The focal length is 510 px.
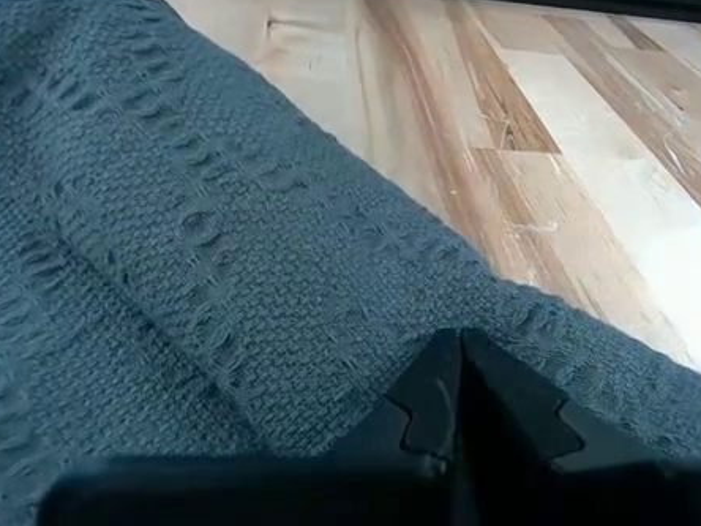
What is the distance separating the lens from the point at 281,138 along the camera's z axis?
0.466 feet

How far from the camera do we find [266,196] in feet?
0.423

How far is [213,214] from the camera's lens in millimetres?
124

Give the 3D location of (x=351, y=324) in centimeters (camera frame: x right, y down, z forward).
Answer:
(0.1, 1.3, 10.8)

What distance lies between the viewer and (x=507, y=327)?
0.108m

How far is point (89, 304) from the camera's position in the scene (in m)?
0.129

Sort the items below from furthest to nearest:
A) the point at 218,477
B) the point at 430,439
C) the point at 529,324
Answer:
1. the point at 529,324
2. the point at 430,439
3. the point at 218,477

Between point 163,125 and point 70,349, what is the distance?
5.9cm

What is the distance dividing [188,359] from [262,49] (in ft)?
0.626

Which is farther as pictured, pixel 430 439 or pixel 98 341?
pixel 98 341

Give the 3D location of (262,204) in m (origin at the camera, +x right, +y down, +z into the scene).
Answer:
(-0.021, -0.014, 0.127)

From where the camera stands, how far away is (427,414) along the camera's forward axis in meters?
0.067

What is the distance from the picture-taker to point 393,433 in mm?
63

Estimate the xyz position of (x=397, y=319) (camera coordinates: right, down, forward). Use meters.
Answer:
(0.010, 0.012, 0.109)

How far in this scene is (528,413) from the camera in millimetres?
67

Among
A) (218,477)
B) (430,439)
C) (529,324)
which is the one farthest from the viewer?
(529,324)

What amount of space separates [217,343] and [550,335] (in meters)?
0.071

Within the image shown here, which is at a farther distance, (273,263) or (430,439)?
(273,263)

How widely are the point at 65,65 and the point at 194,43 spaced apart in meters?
0.034

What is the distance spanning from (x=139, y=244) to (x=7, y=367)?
37mm

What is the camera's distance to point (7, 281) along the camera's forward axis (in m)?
0.133

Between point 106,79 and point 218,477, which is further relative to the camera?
point 106,79
